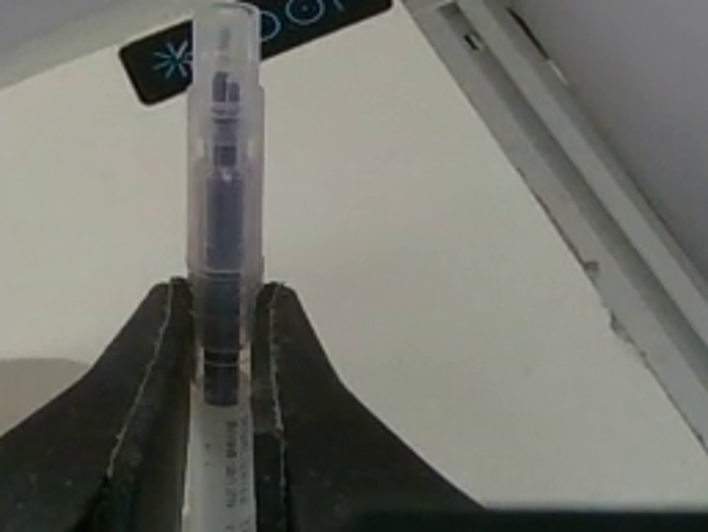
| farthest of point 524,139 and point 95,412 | Point 524,139 |
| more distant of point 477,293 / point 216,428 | Point 477,293 |
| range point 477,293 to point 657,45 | 10.8 centimeters |
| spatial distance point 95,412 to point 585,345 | 28.8 centimeters |
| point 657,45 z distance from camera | 38.4 centimeters |
